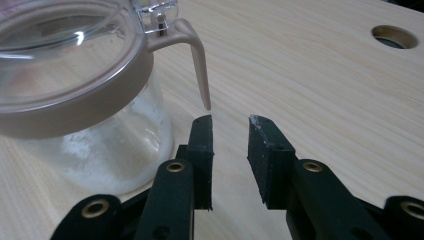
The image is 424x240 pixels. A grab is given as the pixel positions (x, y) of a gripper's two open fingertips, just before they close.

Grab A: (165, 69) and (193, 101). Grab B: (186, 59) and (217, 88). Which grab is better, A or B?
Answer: B

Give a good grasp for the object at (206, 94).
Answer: [[188, 86], [216, 65]]

